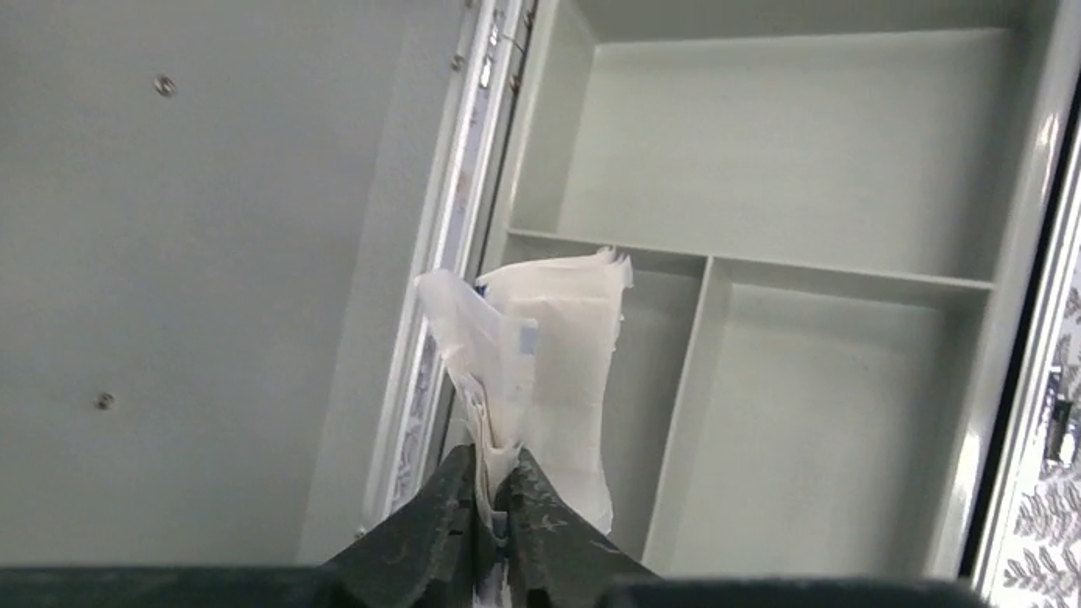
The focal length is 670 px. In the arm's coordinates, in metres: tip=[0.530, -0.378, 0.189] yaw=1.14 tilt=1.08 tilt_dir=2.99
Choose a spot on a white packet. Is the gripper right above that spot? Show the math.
White packet: pixel (546, 350)
Spot straight below the gripper: (607, 467)
Error right in the picture ~ 0.020 m, ignoring height (the point only appears left of the landing spot because of the viewpoint)
Error up in the picture ~ 0.021 m
Picture right, in the arm's axes = (cos(yaw), sin(yaw)) = (cos(1.14), sin(1.14)) = (0.418, 0.909)
Picture up, in the arm's axes = (-sin(yaw), cos(yaw)) = (-0.909, 0.418)
Move = error right * picture right + error up * picture up = 0.020 * (0.418, 0.909) + 0.021 * (-0.909, 0.418) = (-0.011, 0.027) m
New position = tip + move = (0.530, -0.378) + (-0.011, 0.027) = (0.519, -0.351) m
Length of the move = sqrt((-0.011)**2 + 0.027**2) = 0.029 m
Lined up (within 0.02 m)? 0.029 >= 0.02, so no
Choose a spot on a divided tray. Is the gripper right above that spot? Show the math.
Divided tray: pixel (803, 280)
Spot straight below the gripper: (607, 467)
Error right in the picture ~ 0.063 m
Error up in the picture ~ 0.053 m
Picture right, in the arm's axes = (cos(yaw), sin(yaw)) = (cos(1.14), sin(1.14)) = (0.418, 0.909)
Picture up, in the arm's axes = (-sin(yaw), cos(yaw)) = (-0.909, 0.418)
Move = error right * picture right + error up * picture up = 0.063 * (0.418, 0.909) + 0.053 * (-0.909, 0.418) = (-0.022, 0.079) m
New position = tip + move = (0.530, -0.378) + (-0.022, 0.079) = (0.508, -0.299) m
Length of the move = sqrt((-0.022)**2 + 0.079**2) = 0.082 m
Lined up (within 0.02 m)? 0.082 >= 0.02, so no
